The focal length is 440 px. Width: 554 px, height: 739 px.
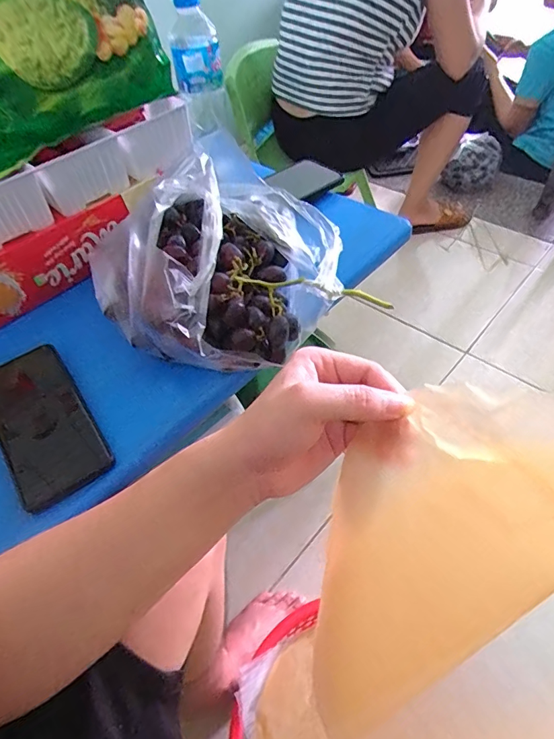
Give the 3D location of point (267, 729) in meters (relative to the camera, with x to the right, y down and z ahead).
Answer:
(-0.012, 0.455, 0.561)

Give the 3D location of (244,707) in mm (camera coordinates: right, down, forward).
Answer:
(-42, 429, 563)

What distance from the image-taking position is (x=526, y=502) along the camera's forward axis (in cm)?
23.3

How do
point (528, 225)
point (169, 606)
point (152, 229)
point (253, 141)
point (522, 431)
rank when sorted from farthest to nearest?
point (528, 225), point (253, 141), point (152, 229), point (169, 606), point (522, 431)

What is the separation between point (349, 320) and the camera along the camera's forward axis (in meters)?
1.197

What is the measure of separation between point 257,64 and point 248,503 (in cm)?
118.2

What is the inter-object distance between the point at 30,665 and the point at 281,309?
324mm

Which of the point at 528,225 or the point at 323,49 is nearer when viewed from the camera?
the point at 323,49

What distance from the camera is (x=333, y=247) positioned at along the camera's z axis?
44.7 centimetres

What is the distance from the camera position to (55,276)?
0.514 m

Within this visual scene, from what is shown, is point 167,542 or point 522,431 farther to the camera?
point 167,542

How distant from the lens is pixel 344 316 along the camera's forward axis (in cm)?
119.7

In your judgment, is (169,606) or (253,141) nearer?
(169,606)

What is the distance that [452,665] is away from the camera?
0.744 feet

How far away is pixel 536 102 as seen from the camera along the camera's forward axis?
5.148ft

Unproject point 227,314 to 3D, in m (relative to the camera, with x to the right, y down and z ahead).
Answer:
(-0.046, -0.051, 0.409)

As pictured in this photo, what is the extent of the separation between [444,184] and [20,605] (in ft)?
5.525

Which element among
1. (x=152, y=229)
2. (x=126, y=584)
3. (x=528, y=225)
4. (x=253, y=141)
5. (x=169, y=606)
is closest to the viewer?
(x=126, y=584)

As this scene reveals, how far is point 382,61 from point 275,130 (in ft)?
1.064

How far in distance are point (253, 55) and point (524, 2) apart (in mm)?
1282

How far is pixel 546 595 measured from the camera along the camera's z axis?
220mm

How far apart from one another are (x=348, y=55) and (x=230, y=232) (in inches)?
31.19

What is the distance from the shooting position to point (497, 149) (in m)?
1.509
